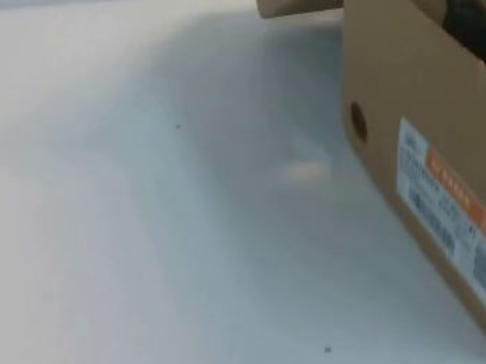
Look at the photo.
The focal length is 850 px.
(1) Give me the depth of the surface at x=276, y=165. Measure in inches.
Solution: The depth is 20.3 inches.
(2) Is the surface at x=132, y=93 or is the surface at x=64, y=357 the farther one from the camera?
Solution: the surface at x=132, y=93
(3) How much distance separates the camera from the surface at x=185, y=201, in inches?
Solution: 19.2 inches.
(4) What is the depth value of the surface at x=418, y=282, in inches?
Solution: I'd estimate 16.8 inches.
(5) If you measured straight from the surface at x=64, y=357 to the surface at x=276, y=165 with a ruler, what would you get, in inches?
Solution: Just about 7.2 inches.
